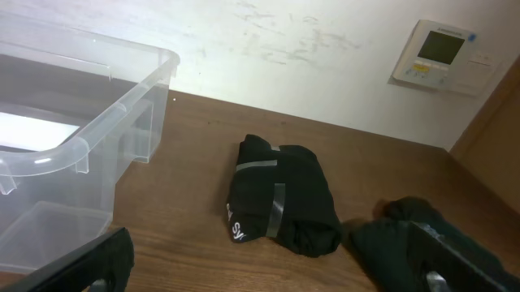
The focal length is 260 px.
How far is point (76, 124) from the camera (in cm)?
39.8
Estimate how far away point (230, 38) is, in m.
0.541
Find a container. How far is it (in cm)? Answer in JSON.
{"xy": [85, 79], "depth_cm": 39.1}
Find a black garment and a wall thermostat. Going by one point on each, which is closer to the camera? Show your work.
Black garment: pixel (309, 231), depth ≈ 28.6 cm
Wall thermostat: pixel (435, 55), depth ≈ 55.4 cm
Compare the depths: 28.6 < 55.4
Closer: black garment
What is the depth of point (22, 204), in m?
0.179
